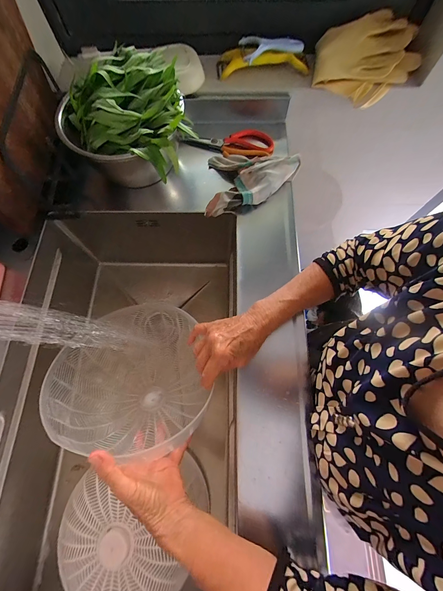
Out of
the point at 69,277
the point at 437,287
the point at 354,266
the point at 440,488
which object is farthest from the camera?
the point at 69,277

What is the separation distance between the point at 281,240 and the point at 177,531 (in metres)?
0.518

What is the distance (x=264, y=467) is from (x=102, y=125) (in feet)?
2.581

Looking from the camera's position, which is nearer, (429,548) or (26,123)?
(429,548)

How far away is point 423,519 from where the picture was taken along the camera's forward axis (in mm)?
201

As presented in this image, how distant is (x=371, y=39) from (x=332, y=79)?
0.323 ft

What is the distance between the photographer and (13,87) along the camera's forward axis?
0.362 meters

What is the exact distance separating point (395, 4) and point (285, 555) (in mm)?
918

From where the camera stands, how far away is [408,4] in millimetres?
487

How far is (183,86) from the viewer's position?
48.4 cm

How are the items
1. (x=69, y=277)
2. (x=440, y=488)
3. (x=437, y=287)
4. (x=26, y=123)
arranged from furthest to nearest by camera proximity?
(x=69, y=277) > (x=26, y=123) > (x=437, y=287) > (x=440, y=488)

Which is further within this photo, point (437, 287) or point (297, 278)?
point (297, 278)

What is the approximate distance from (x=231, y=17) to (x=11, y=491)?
37.57 inches

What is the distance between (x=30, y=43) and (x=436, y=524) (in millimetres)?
775

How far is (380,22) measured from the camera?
48.4 cm

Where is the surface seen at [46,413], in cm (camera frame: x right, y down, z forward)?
(-24.0, 16.0, 35.0)

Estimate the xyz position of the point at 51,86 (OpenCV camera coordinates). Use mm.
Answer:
(-333, -412, 481)

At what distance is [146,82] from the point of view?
0.424 meters

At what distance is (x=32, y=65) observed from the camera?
0.417 meters

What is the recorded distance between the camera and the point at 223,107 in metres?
0.530

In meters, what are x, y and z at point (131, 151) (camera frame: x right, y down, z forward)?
(-0.139, -0.223, 0.383)

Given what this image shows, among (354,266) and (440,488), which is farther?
(354,266)

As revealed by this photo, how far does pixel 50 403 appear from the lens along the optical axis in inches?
14.51
